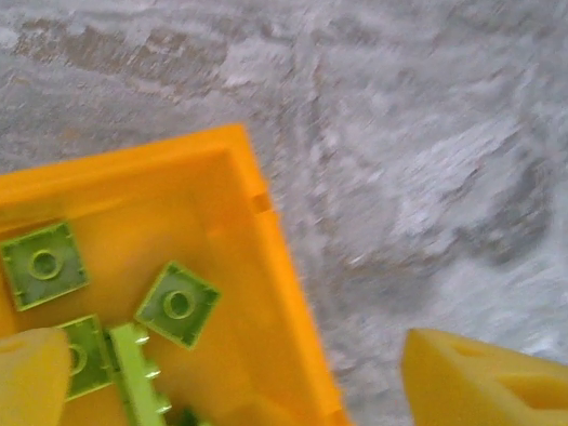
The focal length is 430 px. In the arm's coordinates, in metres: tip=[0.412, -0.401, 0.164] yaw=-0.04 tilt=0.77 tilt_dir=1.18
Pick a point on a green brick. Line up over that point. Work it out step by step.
Green brick: pixel (42, 262)
Spot straight below the gripper: (157, 330)
Error right in the picture ≈ -0.053 m
Error up in the picture ≈ 0.030 m
Picture right, in the arm's axes = (cos(yaw), sin(yaw)) = (cos(-0.04), sin(-0.04)) = (0.999, -0.040)
Picture up, in the arm's axes = (-sin(yaw), cos(yaw)) = (0.040, 0.999)
Move = error right * picture right + error up * picture up = -0.053 * (0.999, -0.040) + 0.030 * (0.040, 0.999) = (-0.052, 0.032) m
New position = tip + move = (0.412, -0.401) + (-0.052, 0.032) = (0.360, -0.369) m
Length of the move = sqrt((-0.052)^2 + 0.032^2) = 0.061 m
Lined up before moving (within 0.02 m)? 0.061 >= 0.02, so no
